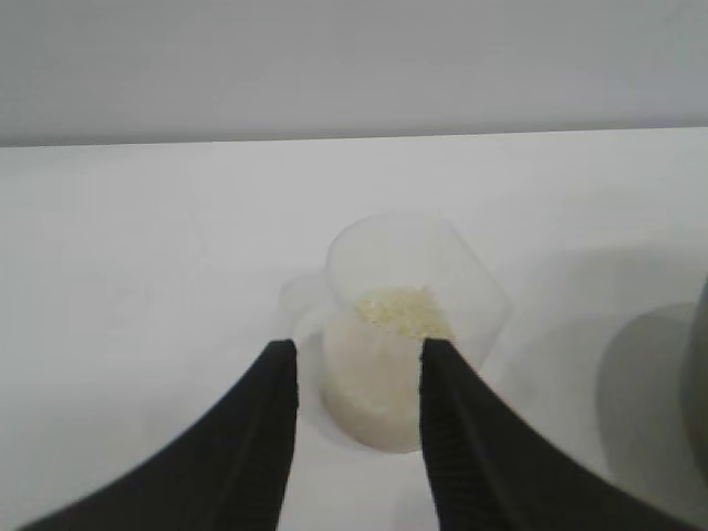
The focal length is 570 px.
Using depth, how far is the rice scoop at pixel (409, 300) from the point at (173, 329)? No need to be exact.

Roughly 5 in.

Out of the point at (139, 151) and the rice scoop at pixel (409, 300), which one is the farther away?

The point at (139, 151).

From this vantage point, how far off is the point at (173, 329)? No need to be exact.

Roughly 11 in.

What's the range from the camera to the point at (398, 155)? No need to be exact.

Roughly 16 in.

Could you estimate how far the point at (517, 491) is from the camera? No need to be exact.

Roughly 3 in.

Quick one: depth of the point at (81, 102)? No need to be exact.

Roughly 14 in.

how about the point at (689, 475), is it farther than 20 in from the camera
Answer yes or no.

No.

